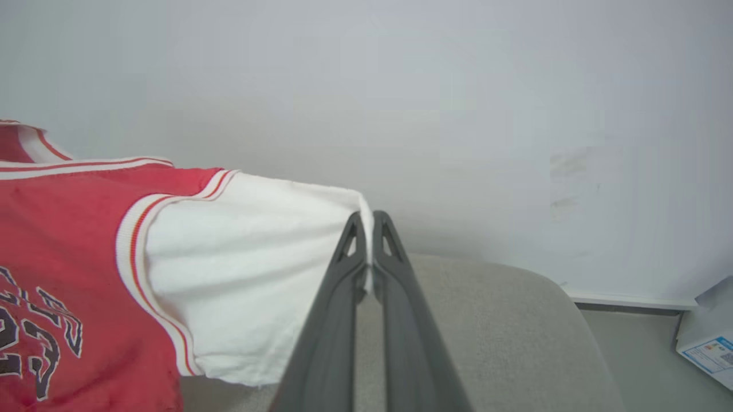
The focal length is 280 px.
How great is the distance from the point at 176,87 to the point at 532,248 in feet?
2.46

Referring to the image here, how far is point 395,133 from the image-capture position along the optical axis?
45.7cm

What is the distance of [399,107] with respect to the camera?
430 millimetres

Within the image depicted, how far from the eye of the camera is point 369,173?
1.667 feet

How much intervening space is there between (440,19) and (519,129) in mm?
212

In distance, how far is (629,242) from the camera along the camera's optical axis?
1.975 ft

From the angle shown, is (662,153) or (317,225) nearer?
(317,225)

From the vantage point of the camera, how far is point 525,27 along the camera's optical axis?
1.167 ft

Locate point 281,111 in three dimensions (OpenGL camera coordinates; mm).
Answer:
(-132, 144, -439)

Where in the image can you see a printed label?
(708,347)

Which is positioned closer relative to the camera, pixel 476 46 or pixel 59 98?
pixel 476 46

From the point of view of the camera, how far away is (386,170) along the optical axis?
505mm

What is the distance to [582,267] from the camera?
66.1 cm

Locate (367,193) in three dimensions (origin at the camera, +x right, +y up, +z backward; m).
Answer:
(0.005, 0.019, -0.537)

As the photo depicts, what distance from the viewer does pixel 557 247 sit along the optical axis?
0.62 m

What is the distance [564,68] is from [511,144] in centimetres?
12.6

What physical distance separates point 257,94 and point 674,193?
0.79 m

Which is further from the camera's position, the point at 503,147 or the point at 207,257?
the point at 503,147
